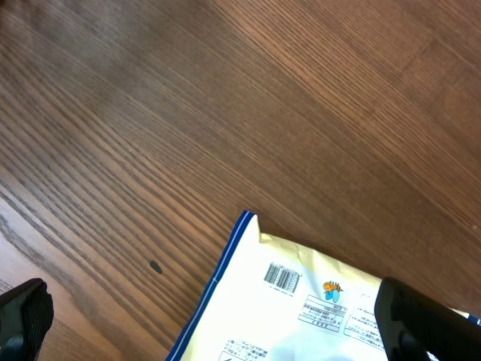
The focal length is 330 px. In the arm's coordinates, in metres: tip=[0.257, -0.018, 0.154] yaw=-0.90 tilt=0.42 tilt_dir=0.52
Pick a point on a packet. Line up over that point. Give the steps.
Packet: pixel (286, 307)
Going straight down, the gripper lands at: (198, 213)
Offset right in the picture ≈ 0.066 m
Offset up in the picture ≈ -0.068 m
Picture right, in the arm's axes = (cos(yaw), sin(yaw)) = (cos(-0.90), sin(-0.90)) = (0.622, -0.783)
Picture up, in the arm's axes = (-sin(yaw), cos(yaw)) = (0.783, 0.622)
Move = offset right × picture right + offset up × picture up = 0.066 × (0.622, -0.783) + (-0.068) × (0.783, 0.622) = (-0.012, -0.094) m
Goal = tip + move = (0.257, -0.018) + (-0.012, -0.094) = (0.245, -0.112) m
Length of the move = √((-0.012)² + (-0.094)²) = 0.095 m
Lined up before the move (within 0.02 m)? 0.095 ≥ 0.02, so no
